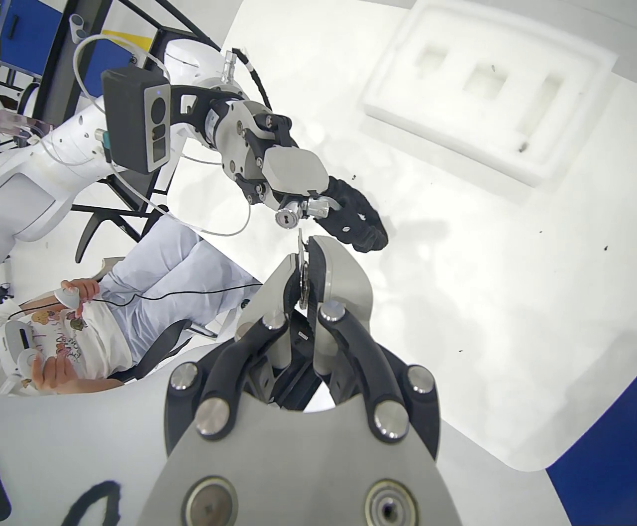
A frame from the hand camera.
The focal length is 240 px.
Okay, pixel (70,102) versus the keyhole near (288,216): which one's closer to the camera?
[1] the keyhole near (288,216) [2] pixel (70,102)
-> 1
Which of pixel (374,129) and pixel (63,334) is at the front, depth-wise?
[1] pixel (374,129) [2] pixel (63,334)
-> 1
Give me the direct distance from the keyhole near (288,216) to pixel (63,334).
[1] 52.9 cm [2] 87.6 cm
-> 2
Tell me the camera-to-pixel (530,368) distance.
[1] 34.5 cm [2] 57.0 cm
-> 1
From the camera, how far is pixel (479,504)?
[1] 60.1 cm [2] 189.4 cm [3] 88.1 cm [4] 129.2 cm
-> 3
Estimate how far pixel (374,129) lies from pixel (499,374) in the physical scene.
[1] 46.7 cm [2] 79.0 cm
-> 1
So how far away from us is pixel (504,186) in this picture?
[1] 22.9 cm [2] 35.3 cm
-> 2
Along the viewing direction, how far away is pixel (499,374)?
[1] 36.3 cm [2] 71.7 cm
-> 1
